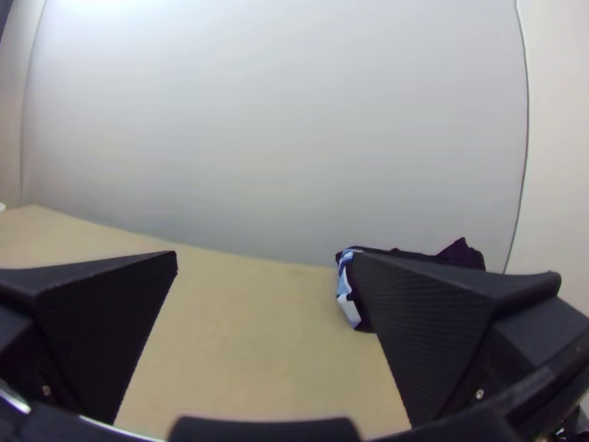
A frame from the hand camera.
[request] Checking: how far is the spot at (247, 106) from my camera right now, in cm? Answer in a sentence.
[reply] The distance from the camera to the spot at (247, 106) is 62.9 cm.
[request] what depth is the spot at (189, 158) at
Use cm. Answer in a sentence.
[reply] The camera sees the spot at (189, 158) at a depth of 67.6 cm.
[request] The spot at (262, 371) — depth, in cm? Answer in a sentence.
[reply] The camera sees the spot at (262, 371) at a depth of 27.9 cm.
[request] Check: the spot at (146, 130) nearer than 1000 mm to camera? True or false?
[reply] True
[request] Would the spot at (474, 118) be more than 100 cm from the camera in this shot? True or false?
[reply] False
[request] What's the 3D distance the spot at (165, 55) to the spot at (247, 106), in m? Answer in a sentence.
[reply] From the spot at (165, 55) to the spot at (247, 106) it is 0.298 m.
